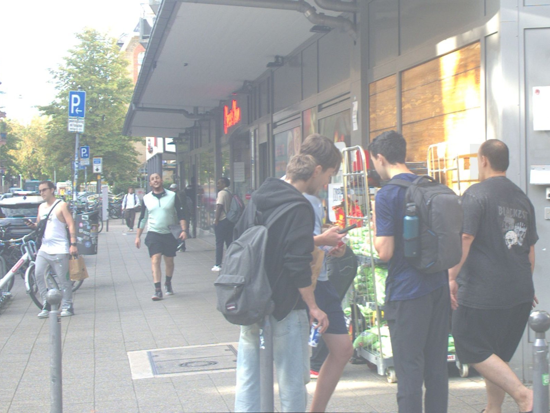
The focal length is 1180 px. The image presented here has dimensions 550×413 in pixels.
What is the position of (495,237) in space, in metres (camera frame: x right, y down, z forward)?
(1.25, 0.18, 6.67)

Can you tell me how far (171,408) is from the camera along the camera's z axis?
8.20m

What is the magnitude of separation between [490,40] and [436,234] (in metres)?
3.04

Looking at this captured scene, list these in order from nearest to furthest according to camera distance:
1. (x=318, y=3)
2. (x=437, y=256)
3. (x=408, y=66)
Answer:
1. (x=437, y=256)
2. (x=408, y=66)
3. (x=318, y=3)

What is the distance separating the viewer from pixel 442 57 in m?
9.81

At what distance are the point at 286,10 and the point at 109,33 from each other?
68.4 metres

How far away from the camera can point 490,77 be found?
28.4 ft

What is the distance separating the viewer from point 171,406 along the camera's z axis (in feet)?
27.1

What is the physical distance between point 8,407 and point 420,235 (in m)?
3.88

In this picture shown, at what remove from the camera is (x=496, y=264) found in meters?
6.65

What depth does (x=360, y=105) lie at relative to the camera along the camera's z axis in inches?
509

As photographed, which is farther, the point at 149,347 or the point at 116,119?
the point at 116,119

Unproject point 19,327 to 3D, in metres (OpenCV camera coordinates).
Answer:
(-3.02, 1.41, 13.92)

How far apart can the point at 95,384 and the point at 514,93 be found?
3.98 meters

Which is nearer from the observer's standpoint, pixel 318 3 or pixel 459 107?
pixel 459 107

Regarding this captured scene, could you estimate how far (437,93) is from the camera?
10.0 meters

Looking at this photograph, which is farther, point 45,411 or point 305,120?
point 305,120

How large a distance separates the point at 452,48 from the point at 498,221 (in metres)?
3.14

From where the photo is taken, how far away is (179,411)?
8.10 meters

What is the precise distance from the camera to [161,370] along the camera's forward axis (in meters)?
9.98

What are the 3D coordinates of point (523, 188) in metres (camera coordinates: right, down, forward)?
(1.43, -0.11, 6.78)

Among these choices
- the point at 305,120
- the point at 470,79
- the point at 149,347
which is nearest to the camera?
the point at 470,79

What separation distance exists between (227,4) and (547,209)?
6.07m
